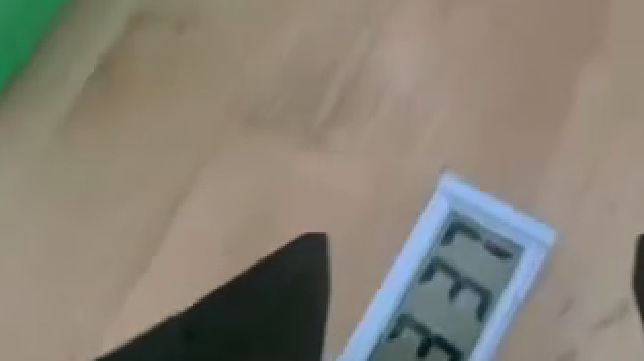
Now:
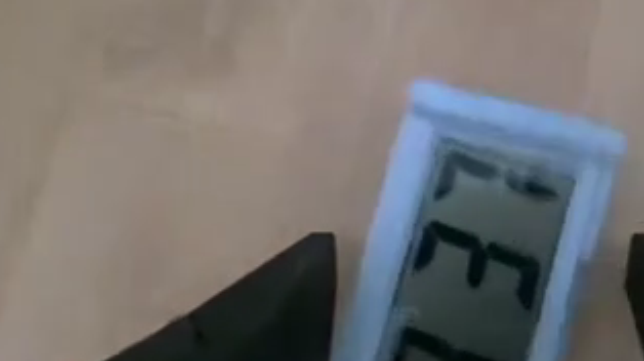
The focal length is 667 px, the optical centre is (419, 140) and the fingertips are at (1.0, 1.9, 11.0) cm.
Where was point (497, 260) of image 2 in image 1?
[468, 288]
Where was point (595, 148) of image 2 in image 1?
[539, 236]
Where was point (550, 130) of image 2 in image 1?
[515, 220]
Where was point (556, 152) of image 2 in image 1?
[516, 234]
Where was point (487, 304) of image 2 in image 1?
[457, 312]
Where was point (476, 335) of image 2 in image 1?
[446, 328]
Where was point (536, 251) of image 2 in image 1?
[492, 288]
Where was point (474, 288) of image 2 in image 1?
[451, 301]
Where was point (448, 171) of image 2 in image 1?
[451, 230]
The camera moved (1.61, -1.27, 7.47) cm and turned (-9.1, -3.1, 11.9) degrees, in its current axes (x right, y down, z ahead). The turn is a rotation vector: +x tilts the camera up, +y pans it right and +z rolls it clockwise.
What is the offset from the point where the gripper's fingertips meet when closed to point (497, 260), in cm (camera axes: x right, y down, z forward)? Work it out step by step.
Same point in image 1: (468, 288)
Lens distortion: small
Without the rotation = (468, 288) rotated by (9.1, 3.1, -11.9) degrees = (521, 164)
Disparity in y = 164 - 260 = -96 px
Pixels from centre = 164 - 140 = 24 px
Depth = (focal length × move down - pixels from centre × move ahead) / disparity = (667 × (-1.27) - 24 × 7.47) / (-96) = (-847.09 - 179.28) / (-96) = -1026.37 / (-96) = 10.7 cm
Right of the camera = (x - centre x) × depth / focal length = (497 - 419) × 10.7 / 667 = 1.3 cm
Down from the camera = (y - centre y) × depth / focal length = (260 - 140) × 10.7 / 667 = 1.9 cm
From the fingertips = (right, down, depth) - fingertips = (1.3, 1.9, 10.7) - (1.0, 1.9, 11.0) = (0.3, 0.0, -0.3) cm
Between the fingers? yes
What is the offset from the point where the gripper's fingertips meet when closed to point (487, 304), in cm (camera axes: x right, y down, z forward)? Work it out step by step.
Same point in image 1: (457, 312)
Lens distortion: small
Without the rotation = (457, 312) rotated by (9.1, 3.1, -11.9) degrees = (515, 189)
Disparity in y = 189 - 304 = -115 px
Pixels from centre = 189 - 140 = 49 px
Depth = (focal length × move down - pixels from centre × move ahead) / disparity = (667 × (-1.27) - 49 × 7.47) / (-115) = (-847.09 - 366.03) / (-115) = -1213.12 / (-115) = 10.5 cm
Right of the camera = (x - centre x) × depth / focal length = (487 - 419) × 10.5 / 667 = 1.1 cm
Down from the camera = (y - centre y) × depth / focal length = (304 - 140) × 10.5 / 667 = 2.6 cm
From the fingertips = (right, down, depth) - fingertips = (1.1, 2.6, 10.5) - (1.0, 1.9, 11.0) = (0.1, 0.7, -0.5) cm
Between the fingers? yes
